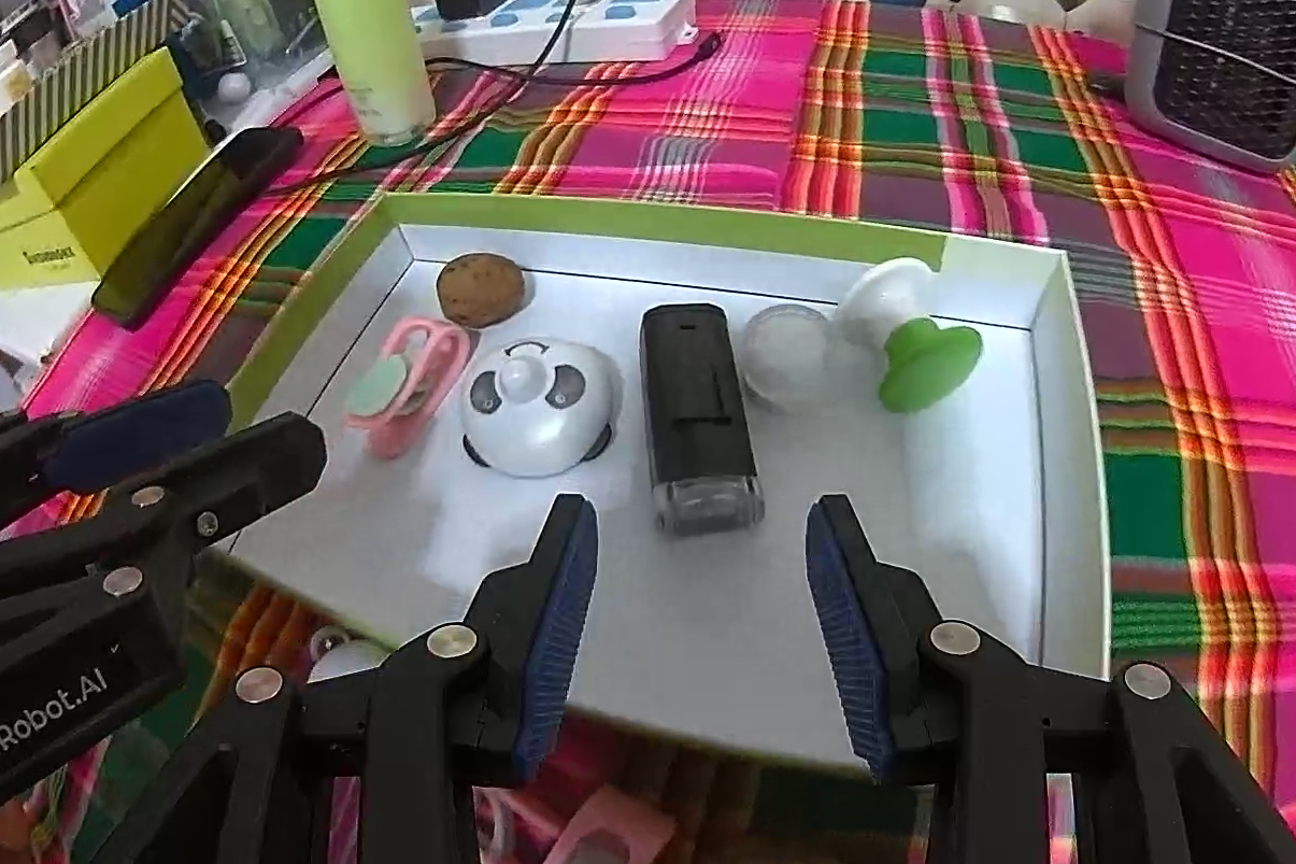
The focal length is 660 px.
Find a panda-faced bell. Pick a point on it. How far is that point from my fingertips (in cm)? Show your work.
Where the fingertips would meet: pixel (700, 530), depth ~ 12.9 cm
Panda-faced bell: pixel (538, 420), depth ~ 17.6 cm
Forward = object depth - fingertip depth = 17.6 - 12.9 = 4.7 cm
Right of the fingertips ~ -4.4 cm
Down from the fingertips ~ -1.7 cm
Straight-line distance = sqrt(forward**2 + right**2 + down**2) = sqrt(4.7**2 + (-4.4)**2 + (-1.7)**2) = 6.7 cm
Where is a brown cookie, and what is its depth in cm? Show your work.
Pixel: (481, 288)
Opposite edges: (439, 300), (528, 278)
Size in the image = sqrt((528 - 439)**2 + (300 - 278)**2) = 92 px
Physical size ~ 3.1 cm
Depth = focal length * physical size / size in the image = 660 * 3.1 / 92 = 22.2 cm
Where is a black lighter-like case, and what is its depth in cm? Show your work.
Pixel: (697, 428)
Opposite edges: (646, 426), (744, 410)
Size in the image = sqrt((744 - 646)**2 + (426 - 410)**2) = 99 px
Physical size ~ 2.6 cm
Depth = focal length * physical size / size in the image = 660 * 2.6 / 99 = 17.3 cm
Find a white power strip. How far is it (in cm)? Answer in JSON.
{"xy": [581, 28], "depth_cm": 35.7}
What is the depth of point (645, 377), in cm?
18.5
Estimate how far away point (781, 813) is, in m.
0.12
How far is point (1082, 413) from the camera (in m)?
0.14
